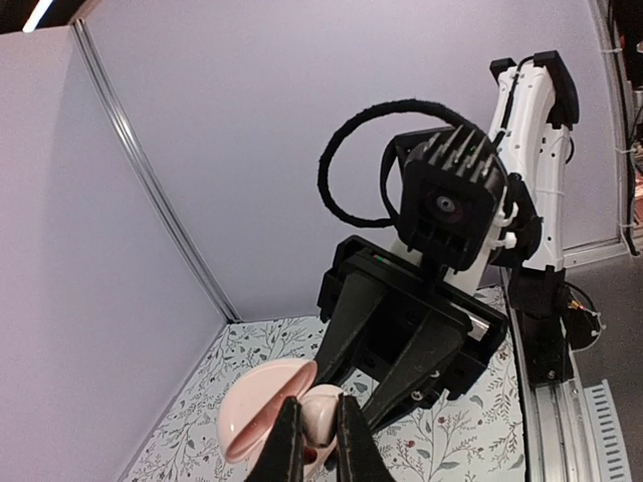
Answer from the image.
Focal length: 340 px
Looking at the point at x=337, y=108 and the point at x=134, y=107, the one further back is the point at x=134, y=107.
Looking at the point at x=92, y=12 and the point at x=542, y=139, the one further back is the point at x=92, y=12.
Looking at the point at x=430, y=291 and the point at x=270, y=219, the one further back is the point at x=270, y=219.
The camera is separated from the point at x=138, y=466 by 21 inches.
